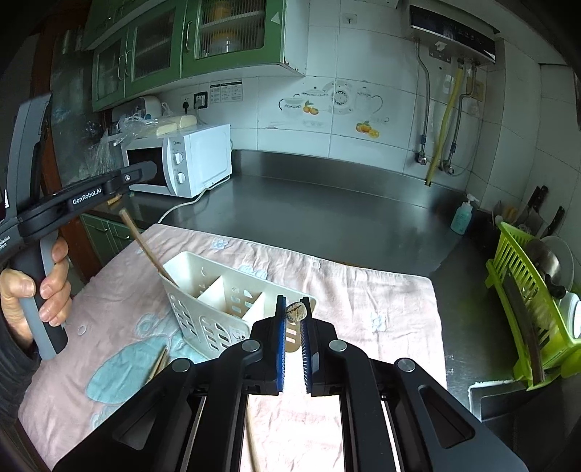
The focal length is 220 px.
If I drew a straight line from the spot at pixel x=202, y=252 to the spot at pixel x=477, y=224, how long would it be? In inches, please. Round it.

38 inches.

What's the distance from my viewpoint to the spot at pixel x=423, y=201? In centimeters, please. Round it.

84 centimeters.

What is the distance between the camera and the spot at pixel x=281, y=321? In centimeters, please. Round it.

9 centimeters.

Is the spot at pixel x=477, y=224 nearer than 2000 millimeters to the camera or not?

Yes.

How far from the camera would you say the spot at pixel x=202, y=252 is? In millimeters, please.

508 millimeters.

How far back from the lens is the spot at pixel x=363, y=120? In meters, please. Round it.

0.76 meters.

